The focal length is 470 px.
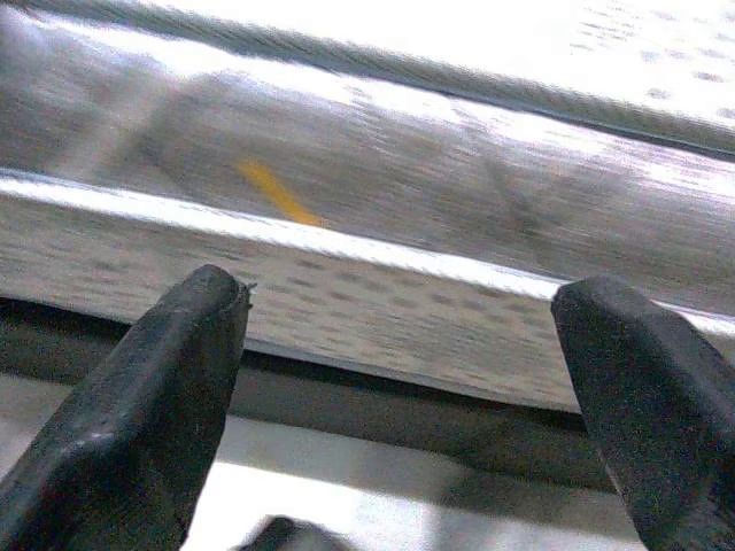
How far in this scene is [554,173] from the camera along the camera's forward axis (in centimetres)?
16.0

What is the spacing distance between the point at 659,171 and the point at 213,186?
6.26 inches

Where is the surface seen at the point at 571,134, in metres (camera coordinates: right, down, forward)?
(0.067, -0.046, 0.155)

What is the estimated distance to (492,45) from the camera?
0.16 metres

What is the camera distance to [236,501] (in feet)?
1.54

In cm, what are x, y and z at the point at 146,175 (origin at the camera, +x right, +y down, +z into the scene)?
(-8.6, -3.8, 18.2)

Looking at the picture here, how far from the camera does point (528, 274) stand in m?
0.18

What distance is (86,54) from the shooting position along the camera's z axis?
160 millimetres

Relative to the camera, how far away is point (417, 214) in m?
0.17

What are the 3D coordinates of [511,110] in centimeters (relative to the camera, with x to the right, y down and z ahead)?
(4.7, -5.4, 15.5)

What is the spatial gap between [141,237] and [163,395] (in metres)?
0.17

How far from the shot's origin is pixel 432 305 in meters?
0.21

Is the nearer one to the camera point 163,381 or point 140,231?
point 163,381

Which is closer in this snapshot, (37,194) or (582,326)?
(582,326)

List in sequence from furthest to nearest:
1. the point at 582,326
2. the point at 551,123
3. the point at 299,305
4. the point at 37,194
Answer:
the point at 299,305
the point at 37,194
the point at 551,123
the point at 582,326

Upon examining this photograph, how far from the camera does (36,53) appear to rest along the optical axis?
161 mm

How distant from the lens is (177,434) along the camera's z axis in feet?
0.22

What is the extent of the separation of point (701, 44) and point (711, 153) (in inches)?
2.03

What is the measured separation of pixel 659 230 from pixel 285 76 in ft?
0.46

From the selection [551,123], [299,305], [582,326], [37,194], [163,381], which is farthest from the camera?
[299,305]

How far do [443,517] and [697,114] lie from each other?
0.45 metres

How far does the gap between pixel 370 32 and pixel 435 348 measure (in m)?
0.15
